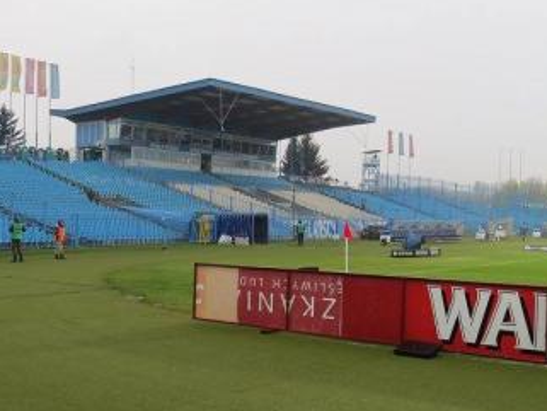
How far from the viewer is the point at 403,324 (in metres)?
10.1

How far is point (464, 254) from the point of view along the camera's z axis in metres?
32.9

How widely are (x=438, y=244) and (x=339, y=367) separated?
1425 inches

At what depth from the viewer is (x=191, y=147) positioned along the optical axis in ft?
200

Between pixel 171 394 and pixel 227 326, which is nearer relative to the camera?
pixel 171 394

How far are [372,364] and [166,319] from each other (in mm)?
4540

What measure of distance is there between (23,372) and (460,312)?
19.5 feet

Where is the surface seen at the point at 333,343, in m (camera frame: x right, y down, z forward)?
(0.90, 2.10, 10.36)

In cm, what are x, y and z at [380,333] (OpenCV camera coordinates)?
(159, 190, 1018)

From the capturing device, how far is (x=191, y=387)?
24.1 feet

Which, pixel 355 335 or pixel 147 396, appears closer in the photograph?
pixel 147 396

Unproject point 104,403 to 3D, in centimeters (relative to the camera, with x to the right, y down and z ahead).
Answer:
(-168, 196, 664)

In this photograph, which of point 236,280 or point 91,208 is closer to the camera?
point 236,280

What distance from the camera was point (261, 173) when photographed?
220ft

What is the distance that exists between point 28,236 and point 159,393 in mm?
27933

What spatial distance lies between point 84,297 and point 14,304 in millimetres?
1690

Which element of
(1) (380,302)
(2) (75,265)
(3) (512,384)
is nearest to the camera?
(3) (512,384)

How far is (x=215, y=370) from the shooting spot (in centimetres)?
824

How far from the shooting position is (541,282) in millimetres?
18953

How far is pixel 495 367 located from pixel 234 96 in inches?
1768

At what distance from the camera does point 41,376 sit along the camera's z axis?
7.71 meters

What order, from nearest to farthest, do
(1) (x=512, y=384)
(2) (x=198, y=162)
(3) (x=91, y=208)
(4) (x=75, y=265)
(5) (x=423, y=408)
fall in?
(5) (x=423, y=408)
(1) (x=512, y=384)
(4) (x=75, y=265)
(3) (x=91, y=208)
(2) (x=198, y=162)

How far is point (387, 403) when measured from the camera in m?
6.99
